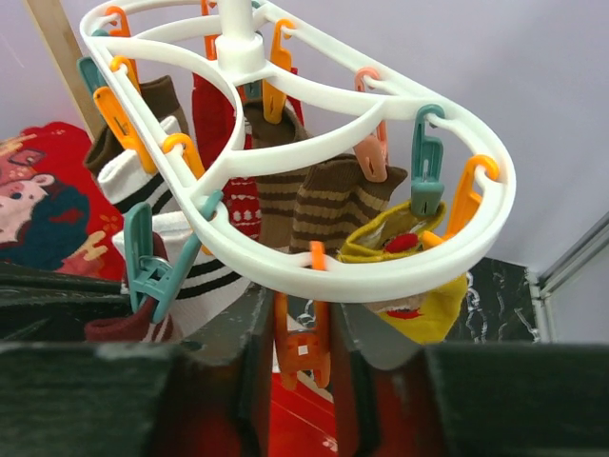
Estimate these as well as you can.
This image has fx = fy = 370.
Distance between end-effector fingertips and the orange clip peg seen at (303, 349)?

34 millimeters.

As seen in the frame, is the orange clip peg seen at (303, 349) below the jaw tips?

Yes.

